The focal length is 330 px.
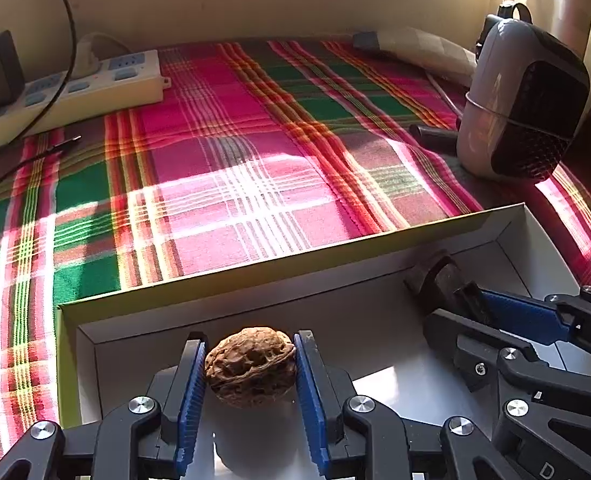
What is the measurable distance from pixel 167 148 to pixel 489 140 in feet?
0.741

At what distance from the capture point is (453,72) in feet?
1.154

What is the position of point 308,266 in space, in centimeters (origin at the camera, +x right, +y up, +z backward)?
(0.5, -1.0, -12.9)

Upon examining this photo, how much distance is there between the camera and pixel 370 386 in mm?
127

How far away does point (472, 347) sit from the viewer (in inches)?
4.42

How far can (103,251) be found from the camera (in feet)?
0.483

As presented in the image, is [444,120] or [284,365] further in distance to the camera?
[444,120]

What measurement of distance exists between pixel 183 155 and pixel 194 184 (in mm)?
29

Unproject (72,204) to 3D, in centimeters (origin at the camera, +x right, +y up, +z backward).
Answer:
(-13.0, 2.2, -16.3)

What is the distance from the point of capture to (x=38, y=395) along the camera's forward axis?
9.7cm

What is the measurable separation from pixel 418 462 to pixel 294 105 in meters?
0.261

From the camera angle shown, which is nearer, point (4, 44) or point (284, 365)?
point (284, 365)

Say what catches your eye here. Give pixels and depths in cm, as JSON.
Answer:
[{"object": "white box", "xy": [515, 235], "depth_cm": 17.8}, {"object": "walnut", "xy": [250, 367], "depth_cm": 10.0}]

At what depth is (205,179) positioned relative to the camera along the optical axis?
7.43 inches

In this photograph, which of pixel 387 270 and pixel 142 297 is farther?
pixel 387 270

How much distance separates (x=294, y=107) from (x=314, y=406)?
0.238 meters

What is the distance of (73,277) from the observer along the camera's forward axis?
135 millimetres

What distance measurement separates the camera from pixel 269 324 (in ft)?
0.451
